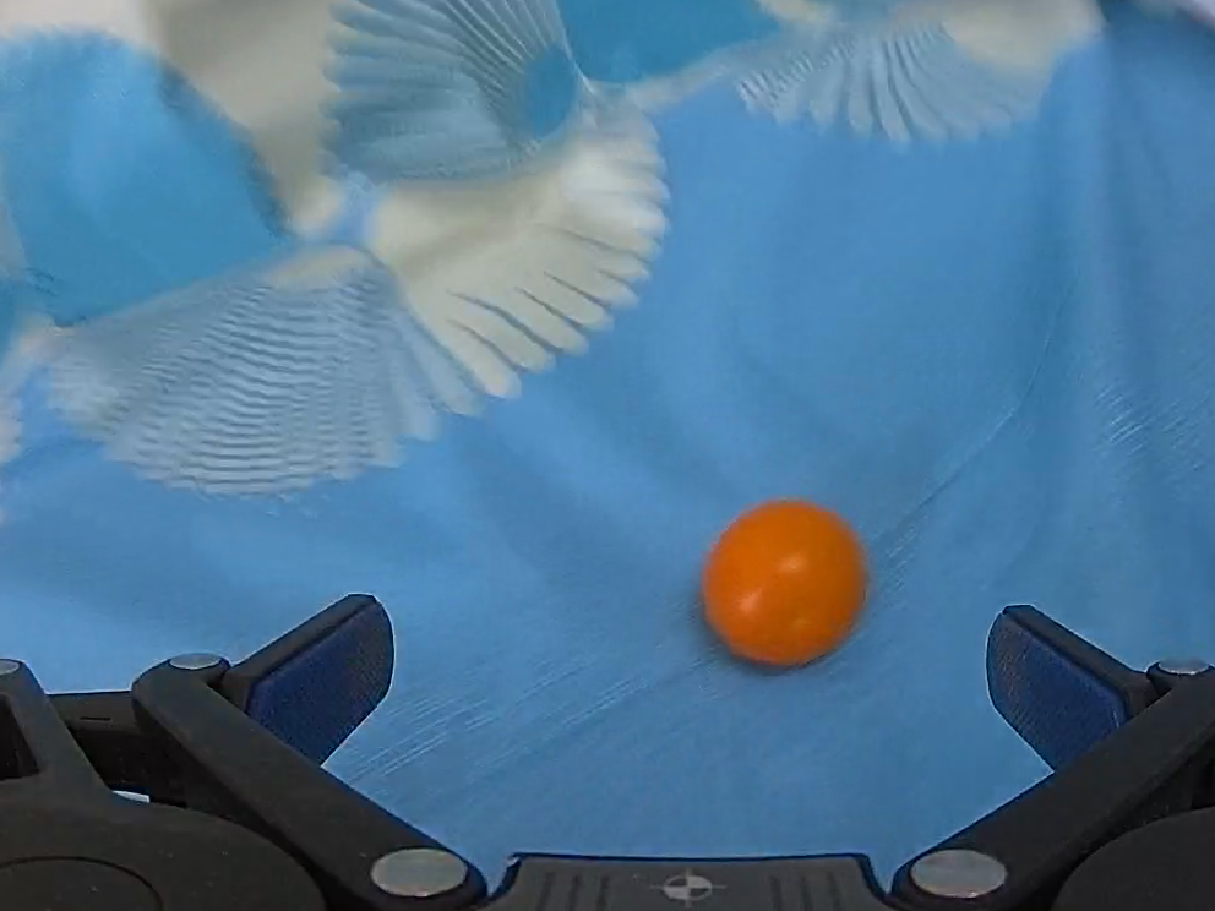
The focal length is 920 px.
Would a 22 millimetres slot accommodate the red tomato at (785, 579) widthwise? True or false? Answer: false
The cloth at (431, 93) or the red tomato at (785, 579), farther from camera? Answer: the cloth
